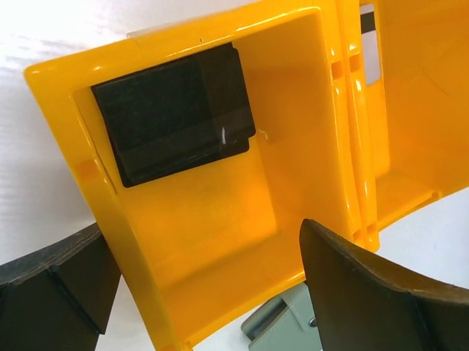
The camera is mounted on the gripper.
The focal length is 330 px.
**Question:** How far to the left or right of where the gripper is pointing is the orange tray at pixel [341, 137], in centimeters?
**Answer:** 6.1 cm right

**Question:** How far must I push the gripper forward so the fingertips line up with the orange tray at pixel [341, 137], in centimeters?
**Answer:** 3.6 cm

